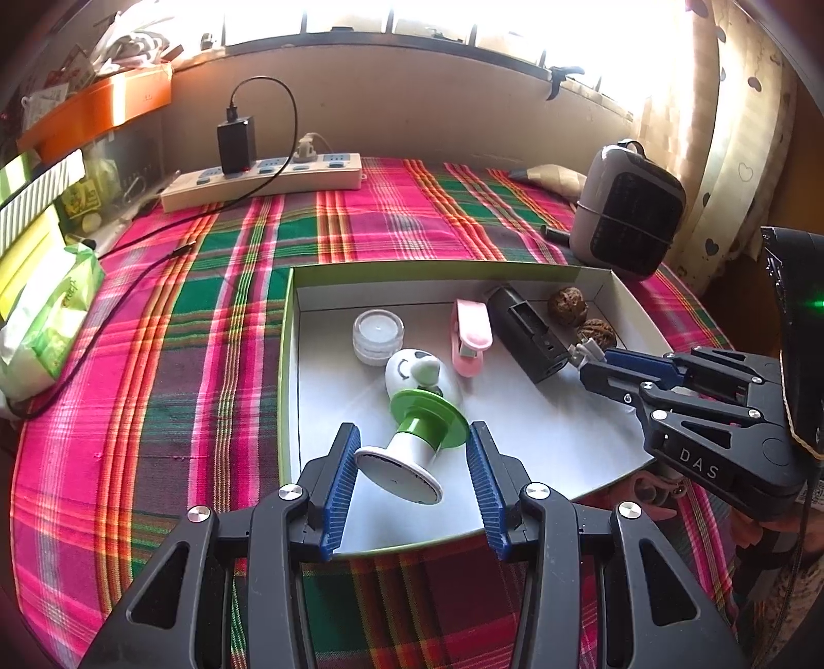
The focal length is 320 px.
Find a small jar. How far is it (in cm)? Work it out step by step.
Position in the image: (376, 331)
Edge pixels: (378, 309), (378, 366)
Size in the image = 366 - 309 = 57 px
Actual size ≈ 3.1 cm
Distance = focal length · actual size / size in the image = 320 · 3.1 / 57 = 17.4 cm
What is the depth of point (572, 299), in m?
0.20
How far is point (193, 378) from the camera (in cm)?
15.1
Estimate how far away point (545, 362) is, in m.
0.17
